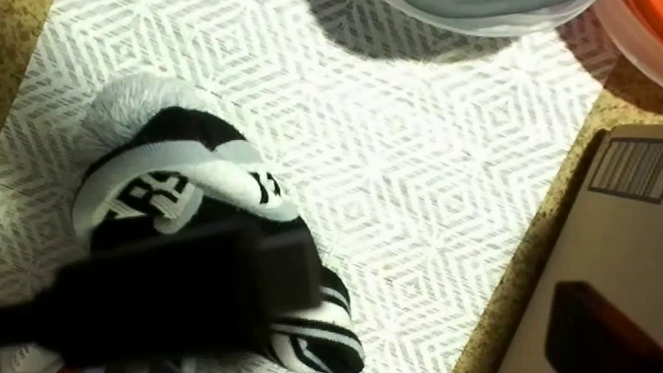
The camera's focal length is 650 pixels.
What distance separates the point at [31, 144] from the camera? Report lengths in centimetres. No need to be exact. Answer: From the viewpoint of this photo, the point at [31, 144] is 43 cm away.
Could you estimate how far the point at [459, 36] is from the camera? Report lengths in centimetres. No need to be exact. Answer: The z-distance from the camera to the point at [459, 36] is 46 cm.
What is the Euclidean distance between the point at [285, 13] and the point at [605, 0]? Report lengths in centimetres. No need to be exact. Answer: The estimated distance from the point at [605, 0] to the point at [285, 13] is 19 cm.
how far apart the point at [552, 182] and the point at [367, 183]
Report lengths in centimetres. No need to be exact. Answer: The distance of the point at [552, 182] from the point at [367, 183] is about 13 cm.
How far does the camera sit from the point at [367, 183]? Report lengths in centimetres. No need to be exact. Answer: In this image, the depth of the point at [367, 183] is roughly 46 cm.
